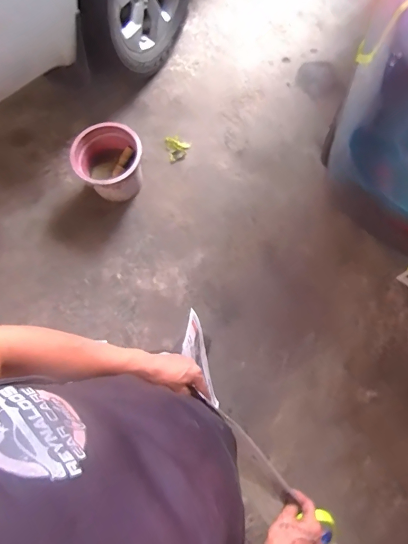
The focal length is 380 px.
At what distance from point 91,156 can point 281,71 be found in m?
0.961

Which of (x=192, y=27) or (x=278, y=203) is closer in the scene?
(x=278, y=203)

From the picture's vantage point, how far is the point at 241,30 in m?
1.810

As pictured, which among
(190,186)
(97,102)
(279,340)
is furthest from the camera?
(97,102)

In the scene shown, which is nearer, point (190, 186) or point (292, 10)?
point (190, 186)

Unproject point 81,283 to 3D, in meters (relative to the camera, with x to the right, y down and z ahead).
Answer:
(-0.483, 0.045, 1.519)

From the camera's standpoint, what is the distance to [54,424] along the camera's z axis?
276mm

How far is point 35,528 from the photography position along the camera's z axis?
215mm

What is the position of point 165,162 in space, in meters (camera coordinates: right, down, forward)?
(-0.167, -0.468, 1.641)

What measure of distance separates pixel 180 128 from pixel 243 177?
1.232 feet

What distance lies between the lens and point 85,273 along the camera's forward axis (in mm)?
1520

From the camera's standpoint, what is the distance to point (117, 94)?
177.2 centimetres

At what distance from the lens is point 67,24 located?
111.8 centimetres

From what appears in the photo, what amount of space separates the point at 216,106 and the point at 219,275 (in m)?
0.812

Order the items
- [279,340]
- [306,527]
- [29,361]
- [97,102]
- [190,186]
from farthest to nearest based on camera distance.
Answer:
[97,102]
[190,186]
[279,340]
[306,527]
[29,361]

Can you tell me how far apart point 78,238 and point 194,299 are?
0.537m

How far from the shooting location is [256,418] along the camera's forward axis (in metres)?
1.404

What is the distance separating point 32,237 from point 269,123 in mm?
1141

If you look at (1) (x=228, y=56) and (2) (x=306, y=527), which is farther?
(1) (x=228, y=56)

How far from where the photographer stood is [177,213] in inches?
62.05

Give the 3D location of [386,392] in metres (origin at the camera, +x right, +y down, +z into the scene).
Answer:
(0.644, 0.424, 1.355)

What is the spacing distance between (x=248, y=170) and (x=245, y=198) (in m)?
0.151

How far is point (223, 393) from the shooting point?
142.3 centimetres
